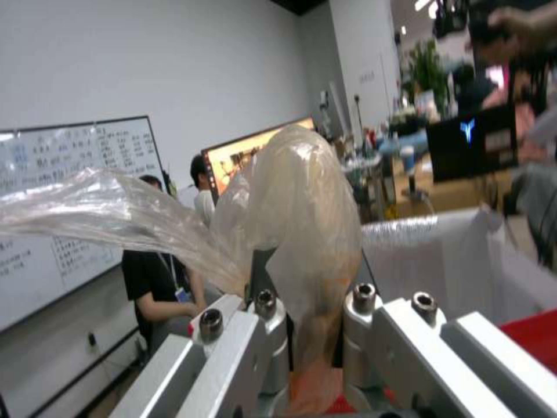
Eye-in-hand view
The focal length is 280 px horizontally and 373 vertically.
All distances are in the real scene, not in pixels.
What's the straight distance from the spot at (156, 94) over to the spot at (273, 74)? ~8.4 feet
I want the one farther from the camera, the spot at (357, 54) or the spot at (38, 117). I'd go with the spot at (357, 54).
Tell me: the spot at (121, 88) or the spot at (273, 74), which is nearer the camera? It looks like the spot at (121, 88) is nearer.
